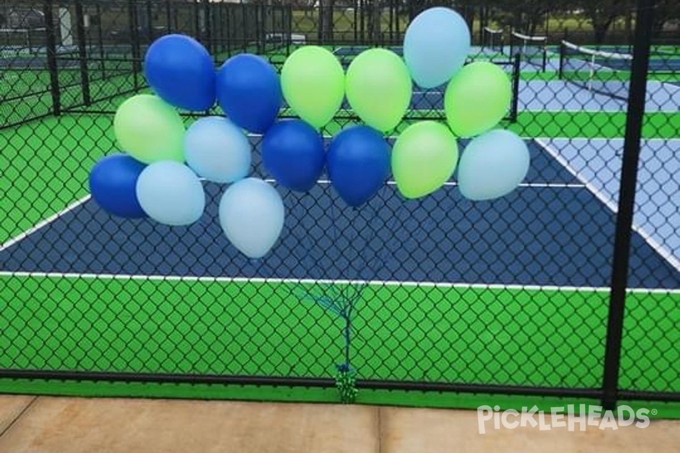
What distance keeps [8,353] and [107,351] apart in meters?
0.57

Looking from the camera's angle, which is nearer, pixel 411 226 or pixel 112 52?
pixel 411 226

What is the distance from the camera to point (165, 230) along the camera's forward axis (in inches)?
268

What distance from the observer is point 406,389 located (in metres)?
3.86

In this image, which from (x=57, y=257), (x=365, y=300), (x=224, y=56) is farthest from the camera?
(x=224, y=56)

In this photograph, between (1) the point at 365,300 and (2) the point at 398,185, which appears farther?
(1) the point at 365,300

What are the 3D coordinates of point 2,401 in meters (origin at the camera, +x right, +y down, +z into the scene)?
(-1.71, 0.89, 3.85)

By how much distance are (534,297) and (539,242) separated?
4.48 ft

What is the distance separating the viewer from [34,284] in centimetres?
541

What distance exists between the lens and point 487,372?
4.16 metres

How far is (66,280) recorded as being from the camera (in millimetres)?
5488

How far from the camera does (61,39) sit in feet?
53.0

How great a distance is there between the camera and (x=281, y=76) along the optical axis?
3.09 meters

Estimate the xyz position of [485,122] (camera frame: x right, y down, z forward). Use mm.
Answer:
(586, -418, 3055)

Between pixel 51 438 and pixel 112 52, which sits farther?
pixel 112 52

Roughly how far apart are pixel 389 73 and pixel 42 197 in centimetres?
599

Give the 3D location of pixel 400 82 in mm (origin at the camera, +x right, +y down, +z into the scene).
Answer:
(241, -568, 3008)

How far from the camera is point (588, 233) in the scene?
21.8ft

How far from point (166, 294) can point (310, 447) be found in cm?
213

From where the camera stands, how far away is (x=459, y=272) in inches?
223

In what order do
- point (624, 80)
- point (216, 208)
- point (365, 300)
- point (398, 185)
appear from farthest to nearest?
point (624, 80) > point (216, 208) > point (365, 300) > point (398, 185)

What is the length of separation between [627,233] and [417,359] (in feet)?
4.49

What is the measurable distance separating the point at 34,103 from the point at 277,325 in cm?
1076
